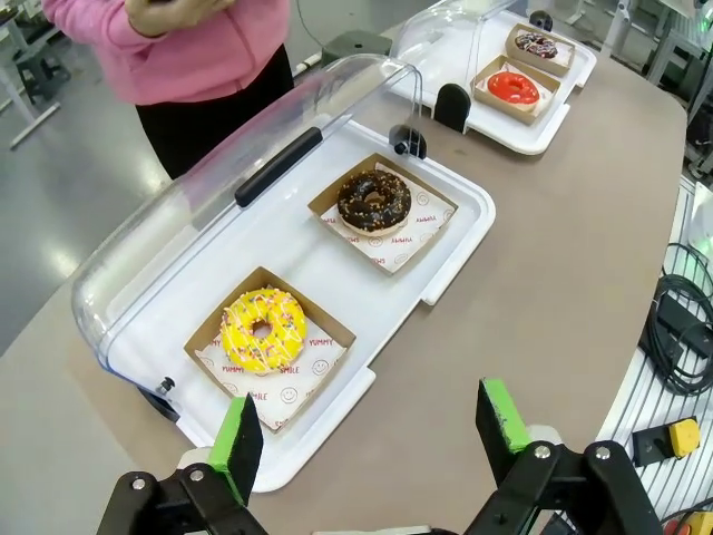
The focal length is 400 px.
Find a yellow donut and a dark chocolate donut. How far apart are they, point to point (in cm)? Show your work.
Yellow donut: pixel (271, 307), depth ≈ 42.3 cm
Dark chocolate donut: pixel (374, 197), depth ≈ 50.1 cm
Offset across the image ≈ 17.3 cm
Depth offset = 50.1 - 42.3 = 7.8 cm
Distance = √(offset across the image² + depth offset²) = √(17.3² + 7.8²) = 19.0 cm
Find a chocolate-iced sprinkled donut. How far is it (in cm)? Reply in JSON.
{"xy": [533, 44], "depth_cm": 67.4}
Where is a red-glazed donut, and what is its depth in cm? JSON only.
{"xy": [514, 88], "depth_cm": 60.1}
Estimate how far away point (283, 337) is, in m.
0.408
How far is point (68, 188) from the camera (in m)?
1.797
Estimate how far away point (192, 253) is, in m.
0.301
